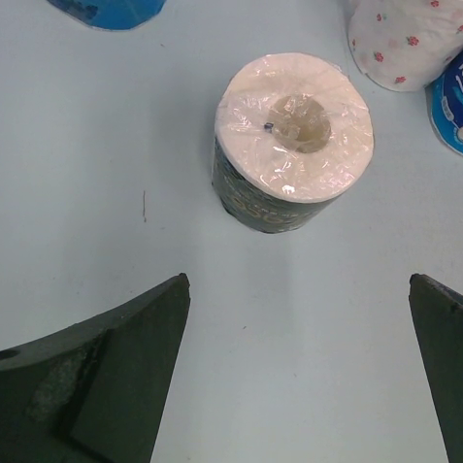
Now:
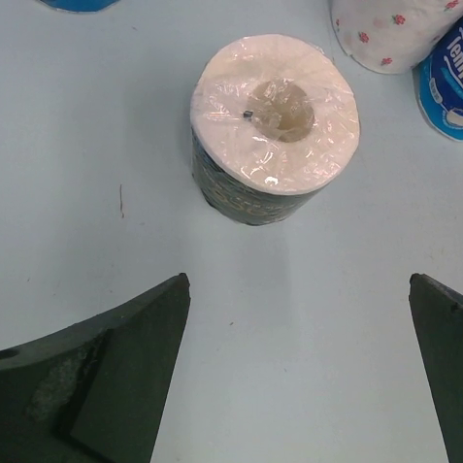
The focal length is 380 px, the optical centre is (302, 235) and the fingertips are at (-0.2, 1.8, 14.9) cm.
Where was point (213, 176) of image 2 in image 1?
[233, 183]
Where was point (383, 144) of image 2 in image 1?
[396, 158]
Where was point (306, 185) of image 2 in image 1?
[321, 194]
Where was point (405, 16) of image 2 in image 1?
[418, 38]
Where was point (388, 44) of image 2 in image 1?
[402, 63]
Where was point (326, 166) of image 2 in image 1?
[341, 176]
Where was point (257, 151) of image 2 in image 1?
[276, 161]
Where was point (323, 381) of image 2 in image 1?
[328, 388]
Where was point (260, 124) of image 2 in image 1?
[280, 136]
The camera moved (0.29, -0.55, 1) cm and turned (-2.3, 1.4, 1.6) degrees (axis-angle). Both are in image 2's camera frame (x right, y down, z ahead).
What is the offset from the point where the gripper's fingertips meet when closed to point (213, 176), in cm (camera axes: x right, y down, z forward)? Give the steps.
Match in image 1: (233, 183)
Lens distortion: small
Corrected for the turn = (233, 183) rotated by (2.3, -1.4, -1.6) degrees = (221, 169)
Parallax in x = 221 − 213 = 8 px, too small to triangulate
Depth ≈ 23.3 cm
Right of the camera = (x − centre x) × depth ÷ focal length = (213 − 302) × 23.3 ÷ 380 = -5.5 cm
Down from the camera = (y − centre y) × depth ÷ focal length = (176 − 235) × 23.3 ÷ 380 = -3.6 cm
From the fingertips = (right, down, depth) − fingertips = (-5.5, -3.6, 23.3) − (-0.2, 1.8, 14.9) = (-5.3, -5.4, 8.4) cm
Between the fingers? no
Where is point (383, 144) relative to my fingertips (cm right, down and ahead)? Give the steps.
Match in image 1: (396, 158)
Lens distortion: small
Corrected for the turn = (396, 158) rotated by (2.3, -1.4, -1.6) degrees = (385, 140)
Parallax in y = 140 − 144 = -4 px, too small to triangulate
Depth ≈ 35.3 cm
Right of the camera = (x − centre x) × depth ÷ focal length = (383 − 302) × 35.3 ÷ 380 = 7.5 cm
Down from the camera = (y − centre y) × depth ÷ focal length = (144 − 235) × 35.3 ÷ 380 = -8.5 cm
From the fingertips = (right, down, depth) − fingertips = (7.5, -8.5, 35.3) − (-0.2, 1.8, 14.9) = (7.7, -10.3, 20.4) cm
Between the fingers? no
